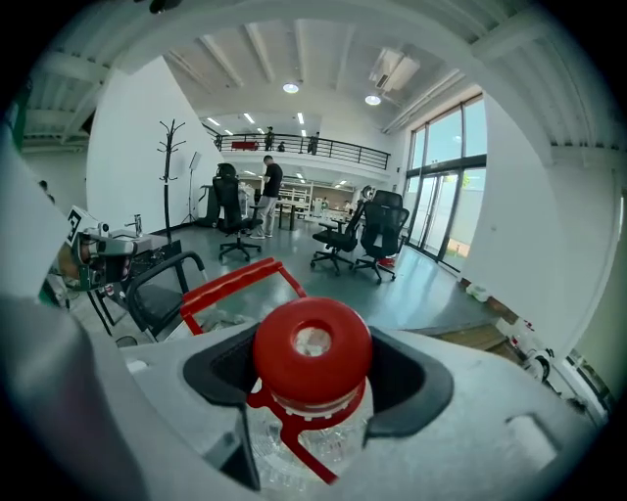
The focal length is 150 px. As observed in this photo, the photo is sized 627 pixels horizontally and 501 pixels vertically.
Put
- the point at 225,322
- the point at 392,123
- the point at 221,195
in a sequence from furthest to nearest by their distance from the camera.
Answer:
the point at 392,123
the point at 221,195
the point at 225,322

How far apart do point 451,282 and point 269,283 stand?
3115mm

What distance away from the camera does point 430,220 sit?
362.5 cm

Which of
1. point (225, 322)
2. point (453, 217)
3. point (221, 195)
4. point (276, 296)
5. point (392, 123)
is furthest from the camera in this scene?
point (392, 123)

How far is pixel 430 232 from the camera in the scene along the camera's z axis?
3.647 m

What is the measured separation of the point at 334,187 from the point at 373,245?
5859 mm

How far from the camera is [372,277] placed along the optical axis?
201.3 cm

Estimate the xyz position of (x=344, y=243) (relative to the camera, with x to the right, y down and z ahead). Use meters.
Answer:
(0.342, -0.119, 1.900)

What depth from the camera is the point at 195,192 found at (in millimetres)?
2888

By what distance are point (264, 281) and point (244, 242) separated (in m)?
1.409

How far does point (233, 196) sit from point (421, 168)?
5.396 meters

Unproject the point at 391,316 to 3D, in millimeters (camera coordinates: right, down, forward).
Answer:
(699, 615, 1262)

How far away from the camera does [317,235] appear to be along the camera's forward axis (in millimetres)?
1979

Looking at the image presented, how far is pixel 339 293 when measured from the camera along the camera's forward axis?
1.545 metres

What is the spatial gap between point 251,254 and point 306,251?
0.926 meters

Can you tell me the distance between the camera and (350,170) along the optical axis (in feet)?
18.696

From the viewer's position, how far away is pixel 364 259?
7.905 ft

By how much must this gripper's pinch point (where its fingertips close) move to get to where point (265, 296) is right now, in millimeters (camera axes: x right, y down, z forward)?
(-484, 362, 1186)

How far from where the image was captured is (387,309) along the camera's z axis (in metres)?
1.357

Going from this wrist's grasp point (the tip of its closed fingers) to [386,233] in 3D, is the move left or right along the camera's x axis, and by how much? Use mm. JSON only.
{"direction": "right", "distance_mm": 822}

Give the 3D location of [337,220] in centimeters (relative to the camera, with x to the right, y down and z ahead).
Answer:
(30.8, -50.3, 230.0)

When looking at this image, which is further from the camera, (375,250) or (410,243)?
(410,243)

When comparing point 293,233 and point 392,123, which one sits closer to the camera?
point 293,233

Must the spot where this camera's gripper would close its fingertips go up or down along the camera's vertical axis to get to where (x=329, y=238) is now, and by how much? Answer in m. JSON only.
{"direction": "up", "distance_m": 0.233}

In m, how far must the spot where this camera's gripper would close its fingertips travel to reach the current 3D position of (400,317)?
1.513

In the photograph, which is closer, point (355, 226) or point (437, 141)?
point (355, 226)

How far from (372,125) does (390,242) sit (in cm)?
661.4
